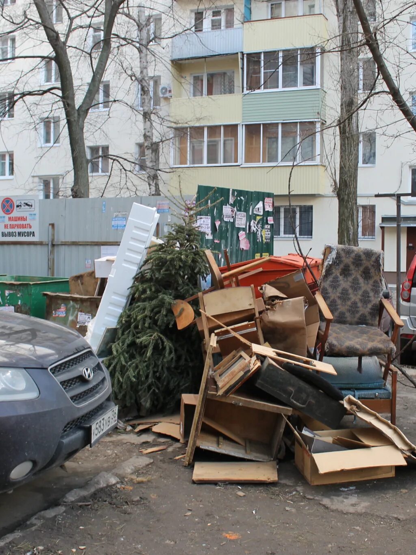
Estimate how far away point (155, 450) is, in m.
4.87
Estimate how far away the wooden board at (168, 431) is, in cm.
520.3
